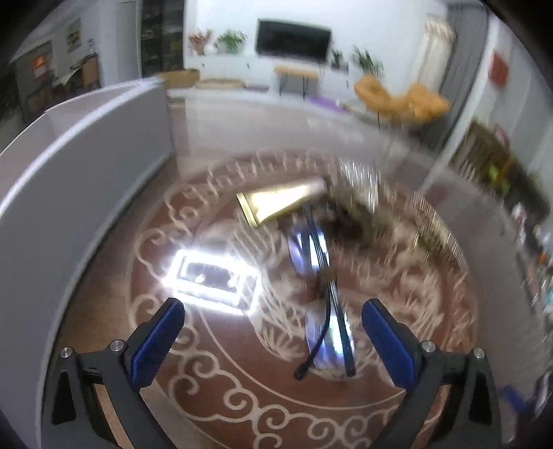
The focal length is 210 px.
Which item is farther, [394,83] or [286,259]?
[394,83]

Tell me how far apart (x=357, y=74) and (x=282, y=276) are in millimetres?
3060

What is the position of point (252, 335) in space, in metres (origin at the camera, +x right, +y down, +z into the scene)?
(-0.012, 0.064, 0.134)

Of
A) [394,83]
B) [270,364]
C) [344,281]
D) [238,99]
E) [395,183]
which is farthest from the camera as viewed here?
[394,83]

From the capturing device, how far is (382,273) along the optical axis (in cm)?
17.3

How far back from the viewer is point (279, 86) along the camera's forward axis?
2287 mm

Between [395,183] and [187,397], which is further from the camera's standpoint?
[395,183]

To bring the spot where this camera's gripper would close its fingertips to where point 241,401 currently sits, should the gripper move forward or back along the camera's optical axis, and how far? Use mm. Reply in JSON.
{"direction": "back", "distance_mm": 24}

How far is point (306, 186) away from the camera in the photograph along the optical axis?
21.0cm

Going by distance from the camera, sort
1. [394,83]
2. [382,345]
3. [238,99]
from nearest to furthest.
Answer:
[382,345], [238,99], [394,83]

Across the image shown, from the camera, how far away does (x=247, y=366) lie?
0.398ft

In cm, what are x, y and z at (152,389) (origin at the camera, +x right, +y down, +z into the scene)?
(-7.9, 10.0, 10.1)

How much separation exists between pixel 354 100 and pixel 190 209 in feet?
9.815

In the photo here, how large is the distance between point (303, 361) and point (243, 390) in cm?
4.5

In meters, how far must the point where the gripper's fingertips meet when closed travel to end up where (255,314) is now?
0.024

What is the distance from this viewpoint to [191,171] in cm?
23.0

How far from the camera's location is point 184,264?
0.527 ft

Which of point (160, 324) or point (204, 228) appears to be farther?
point (204, 228)

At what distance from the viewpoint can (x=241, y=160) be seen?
0.820 ft

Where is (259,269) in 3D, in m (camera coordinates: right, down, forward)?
(-0.009, 0.022, 0.166)

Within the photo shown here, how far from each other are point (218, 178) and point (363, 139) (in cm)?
29.4

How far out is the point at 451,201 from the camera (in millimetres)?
277

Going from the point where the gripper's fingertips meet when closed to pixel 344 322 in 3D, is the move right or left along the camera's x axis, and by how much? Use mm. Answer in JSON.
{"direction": "right", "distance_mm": 54}

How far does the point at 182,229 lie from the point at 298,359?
0.142 meters

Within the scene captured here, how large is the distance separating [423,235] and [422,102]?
2.040m

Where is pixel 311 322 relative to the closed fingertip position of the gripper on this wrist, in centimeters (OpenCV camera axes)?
(3.0, 2.3, 1.3)

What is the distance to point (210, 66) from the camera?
218.9cm
